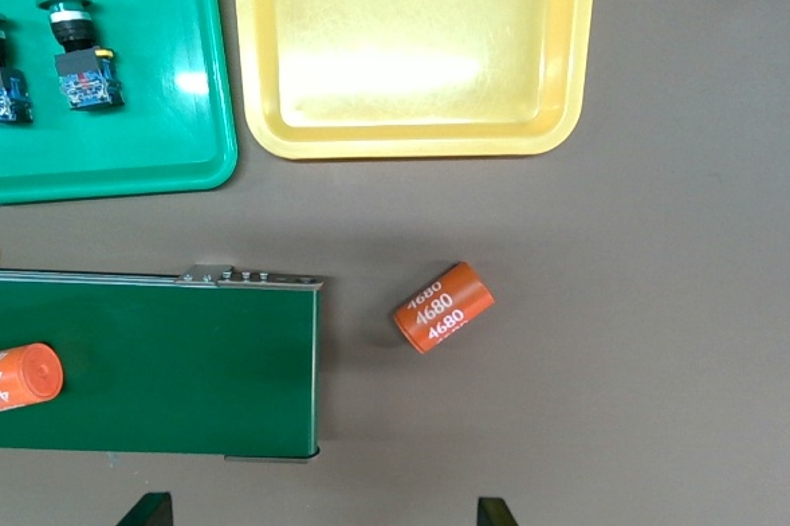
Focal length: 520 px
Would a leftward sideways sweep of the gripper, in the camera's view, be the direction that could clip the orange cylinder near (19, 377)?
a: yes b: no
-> a
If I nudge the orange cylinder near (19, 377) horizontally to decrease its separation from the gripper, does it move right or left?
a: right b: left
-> a
